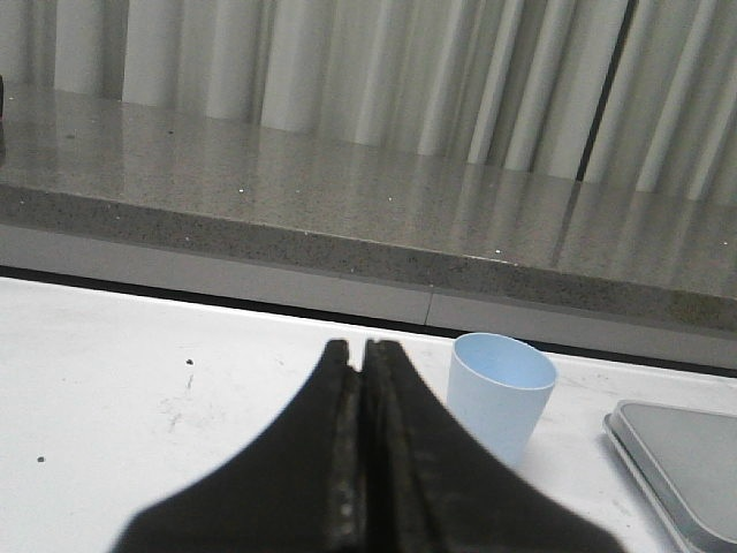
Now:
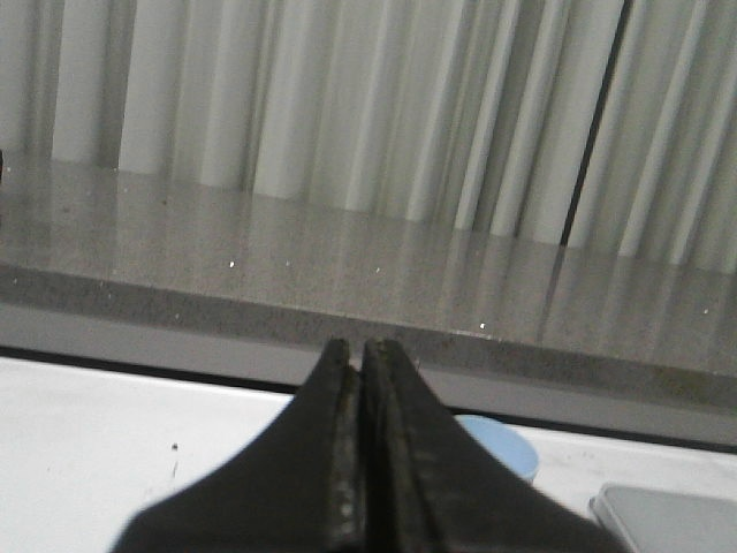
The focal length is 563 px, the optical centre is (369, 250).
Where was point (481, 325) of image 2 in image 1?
[497, 251]
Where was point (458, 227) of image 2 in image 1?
[472, 161]
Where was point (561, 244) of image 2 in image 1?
[577, 179]
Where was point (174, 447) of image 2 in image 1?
[188, 362]
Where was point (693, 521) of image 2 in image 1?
[712, 435]
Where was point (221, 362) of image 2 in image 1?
[233, 285]
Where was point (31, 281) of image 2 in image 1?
[38, 201]
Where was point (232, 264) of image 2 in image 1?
[241, 190]
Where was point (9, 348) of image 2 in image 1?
[20, 270]
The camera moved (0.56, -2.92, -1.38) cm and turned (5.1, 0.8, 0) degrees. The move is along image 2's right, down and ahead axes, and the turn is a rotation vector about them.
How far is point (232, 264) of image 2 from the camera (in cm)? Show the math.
Match in image 1: (241, 190)
Lens distortion: small
With the camera's turn undone = (241, 190) rotated by (-5.1, -0.8, 0) degrees = (233, 240)
Shift in y = 240 − 264 = -24 px
Pixels from centre = 240 − 250 = -10 px
Depth = (focal length × move down − pixels from centre × move ahead) ÷ shift = (563 × (-2.92) − (-10) × (-1.38)) ÷ (-24) = (-1643.96 − 13.8) ÷ (-24) = -1657.76 ÷ (-24) = 69.1 cm
